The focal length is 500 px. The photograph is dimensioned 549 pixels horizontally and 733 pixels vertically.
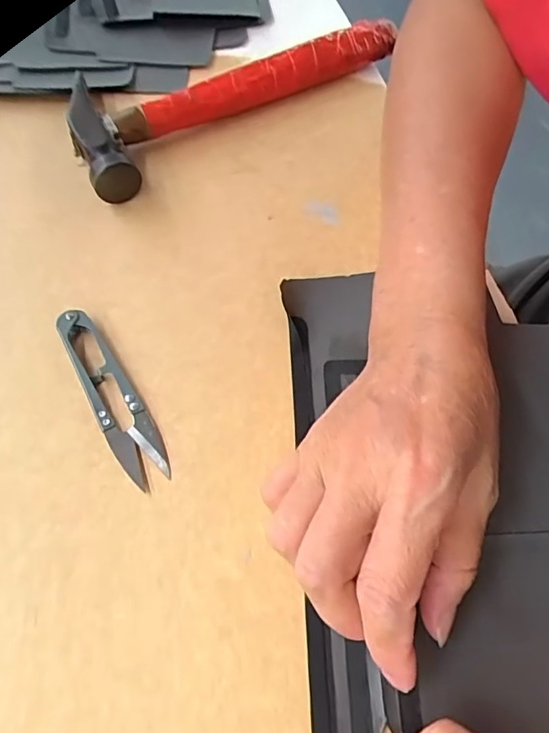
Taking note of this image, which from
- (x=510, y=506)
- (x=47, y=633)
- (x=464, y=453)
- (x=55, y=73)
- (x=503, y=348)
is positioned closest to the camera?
(x=464, y=453)

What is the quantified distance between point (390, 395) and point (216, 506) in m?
0.10

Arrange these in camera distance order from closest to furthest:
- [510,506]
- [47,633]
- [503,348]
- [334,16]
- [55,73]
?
1. [47,633]
2. [510,506]
3. [503,348]
4. [55,73]
5. [334,16]

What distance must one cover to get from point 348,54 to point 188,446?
0.976ft

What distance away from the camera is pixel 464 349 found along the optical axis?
0.713ft

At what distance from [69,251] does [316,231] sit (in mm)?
151

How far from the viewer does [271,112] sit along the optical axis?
1.147 feet

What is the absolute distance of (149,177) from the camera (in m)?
0.33

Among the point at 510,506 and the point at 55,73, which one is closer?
the point at 510,506

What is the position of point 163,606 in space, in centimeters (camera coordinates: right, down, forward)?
(-4.9, 10.5, 21.9)

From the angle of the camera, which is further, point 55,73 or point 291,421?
point 55,73

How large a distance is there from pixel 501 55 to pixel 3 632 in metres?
0.37

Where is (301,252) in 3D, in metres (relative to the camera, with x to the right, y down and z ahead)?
(0.016, -0.069, 0.303)

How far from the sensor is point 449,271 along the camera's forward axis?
233 millimetres

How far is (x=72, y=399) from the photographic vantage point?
0.26 meters

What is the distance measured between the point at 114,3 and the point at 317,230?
271 millimetres

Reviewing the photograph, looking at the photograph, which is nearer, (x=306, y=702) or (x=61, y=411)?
(x=306, y=702)

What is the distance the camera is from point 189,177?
32.6cm

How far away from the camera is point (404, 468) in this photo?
7.11 inches

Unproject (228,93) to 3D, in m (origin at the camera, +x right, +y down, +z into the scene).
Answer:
(-0.030, -0.180, 0.332)

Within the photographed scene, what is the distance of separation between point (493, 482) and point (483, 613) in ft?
0.20

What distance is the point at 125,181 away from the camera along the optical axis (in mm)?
302

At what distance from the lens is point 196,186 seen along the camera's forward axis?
0.32m
